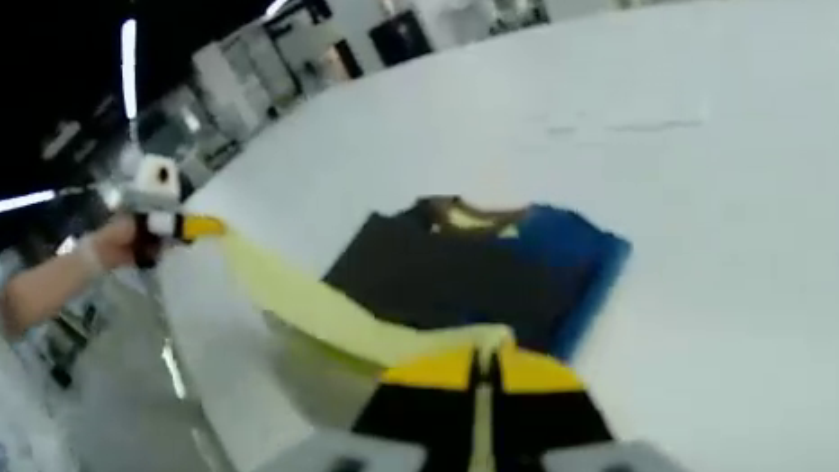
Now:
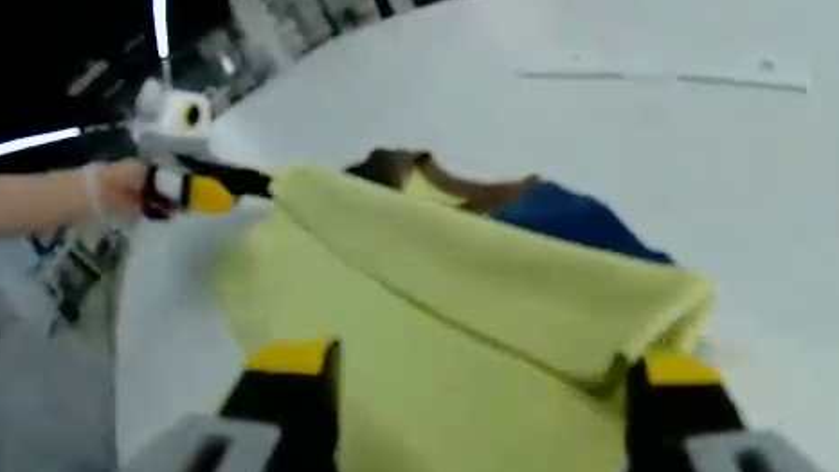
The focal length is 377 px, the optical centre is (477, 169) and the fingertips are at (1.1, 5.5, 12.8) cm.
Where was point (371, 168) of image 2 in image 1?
[419, 213]
